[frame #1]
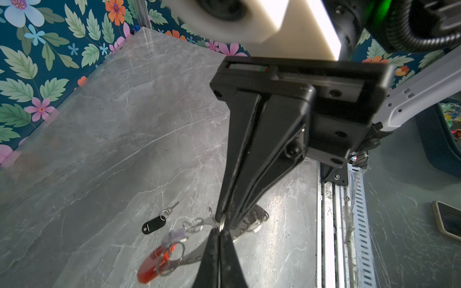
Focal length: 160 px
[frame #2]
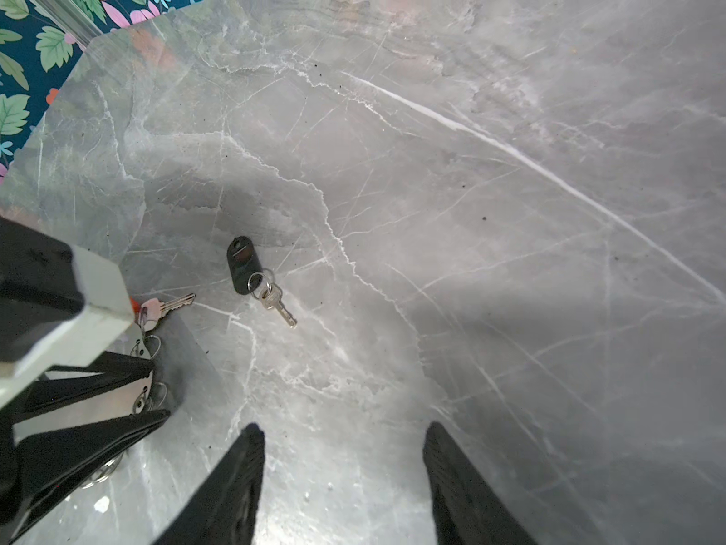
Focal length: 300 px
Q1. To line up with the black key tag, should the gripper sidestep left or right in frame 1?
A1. Left

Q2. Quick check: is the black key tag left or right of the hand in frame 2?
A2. Left

